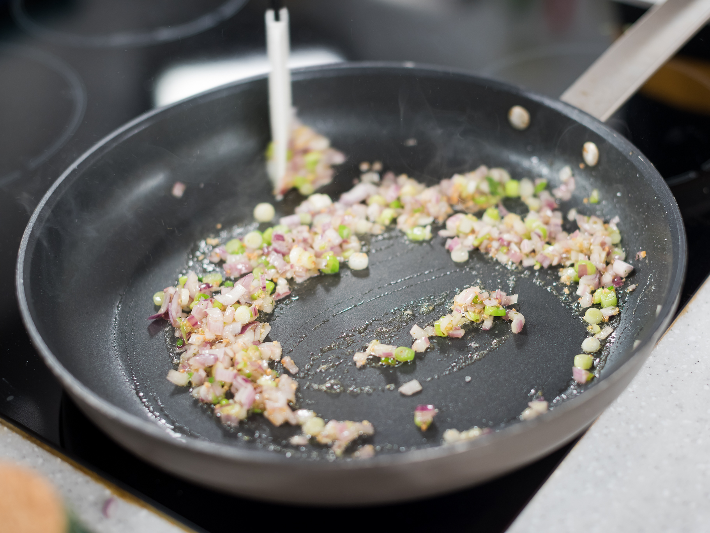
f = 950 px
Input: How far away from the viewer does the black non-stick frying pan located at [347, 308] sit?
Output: 44.8 cm
